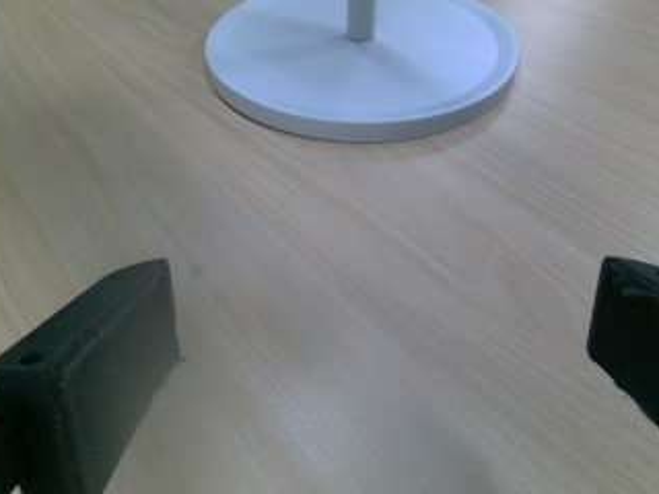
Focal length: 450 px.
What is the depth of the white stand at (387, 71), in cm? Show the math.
Actual size ≈ 18.6 cm
Endpoints: (209, 71), (513, 71)
Size in pixels = 513 − 209 = 304 px
Distance = focal length × actual size ÷ size in pixels = 450 × 18.6 ÷ 304 = 27.5 cm
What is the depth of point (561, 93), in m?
0.274
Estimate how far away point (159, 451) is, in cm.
14.1
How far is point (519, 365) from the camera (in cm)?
15.9
